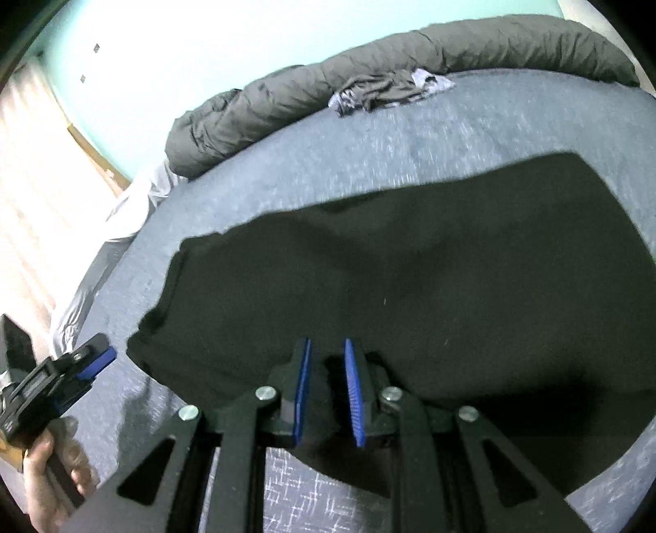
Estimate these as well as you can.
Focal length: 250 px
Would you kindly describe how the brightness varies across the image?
The wall and curtain area at the upper left is very bright, while the cloth in the middle is much darker.
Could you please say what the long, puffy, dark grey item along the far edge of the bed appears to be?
It appears to be a rolled-up quilt or comforter.
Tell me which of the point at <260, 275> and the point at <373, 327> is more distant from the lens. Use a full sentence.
Between the point at <260, 275> and the point at <373, 327>, the more distant from the lens is the point at <260, 275>.
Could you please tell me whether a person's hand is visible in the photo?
Yes, at the lower left.
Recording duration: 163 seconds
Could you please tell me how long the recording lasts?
163 seconds
